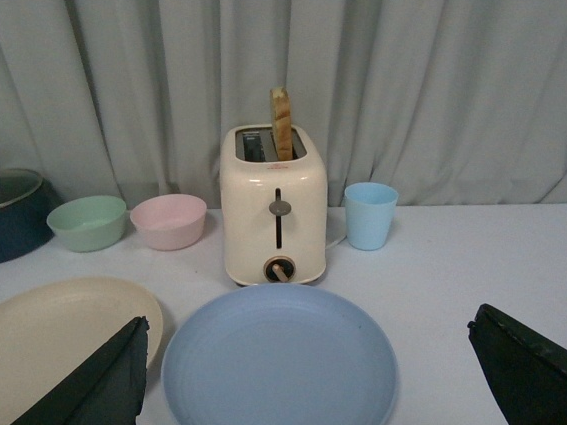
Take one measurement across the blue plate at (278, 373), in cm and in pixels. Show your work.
Actual size ≈ 22.1 cm
Opposite edges: (162, 374), (397, 374)
Size in pixels = 397 − 162 = 235 px
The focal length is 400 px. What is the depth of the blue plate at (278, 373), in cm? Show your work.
Depth = focal length × actual size ÷ size in pixels = 400 × 22.1 ÷ 235 = 37.6 cm
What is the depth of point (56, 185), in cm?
67.1
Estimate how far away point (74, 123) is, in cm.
60.7
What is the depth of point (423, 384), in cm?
38.7
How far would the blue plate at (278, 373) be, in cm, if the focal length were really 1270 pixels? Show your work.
Depth = focal length × actual size ÷ size in pixels = 1270 × 22.1 ÷ 235 = 119.4 cm
